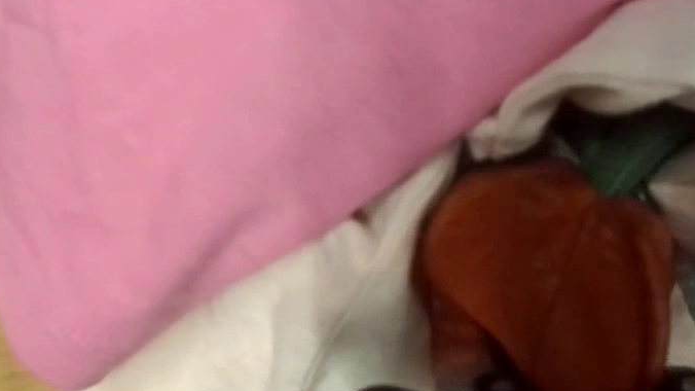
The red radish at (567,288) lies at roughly 13.1 cm from the camera.
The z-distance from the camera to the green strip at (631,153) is 14.2 cm.
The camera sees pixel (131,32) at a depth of 16.4 cm.
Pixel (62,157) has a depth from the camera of 17.5 cm.
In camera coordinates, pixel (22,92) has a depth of 17.9 cm.
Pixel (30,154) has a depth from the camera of 18.0 cm.
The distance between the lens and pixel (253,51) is 15.4 cm.
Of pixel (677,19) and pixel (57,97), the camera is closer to pixel (677,19).
